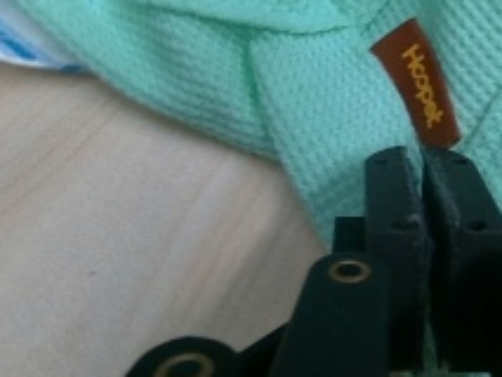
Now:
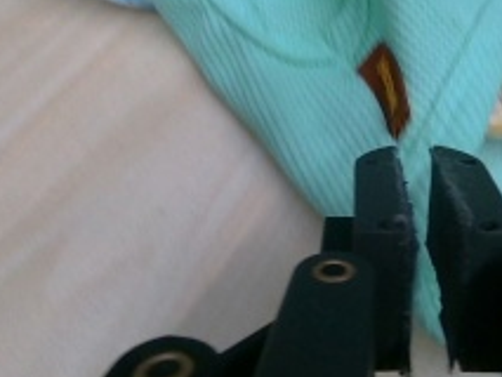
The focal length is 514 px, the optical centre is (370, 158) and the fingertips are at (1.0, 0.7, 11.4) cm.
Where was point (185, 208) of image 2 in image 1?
[124, 267]
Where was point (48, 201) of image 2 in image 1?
out of view
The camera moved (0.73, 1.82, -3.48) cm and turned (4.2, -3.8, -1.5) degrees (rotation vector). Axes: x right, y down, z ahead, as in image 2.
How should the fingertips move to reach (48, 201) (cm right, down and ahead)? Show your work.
In image 1: out of view, so can't triangulate
Depth by eye ≈ 14.2 cm
Right of the camera = (x − centre x) × depth ÷ focal length = (48 − 370) × 14.2 ÷ 514 = -8.9 cm
Down from the camera = (y − centre y) × depth ÷ focal length = (201 − 158) × 14.2 ÷ 514 = 1.2 cm
From the fingertips = (right, down, depth) − fingertips = (-8.9, 1.2, 14.2) − (1.0, 0.7, 11.4) = (-9.9, 0.5, 2.8) cm
Is that point where the fingertips would close? no
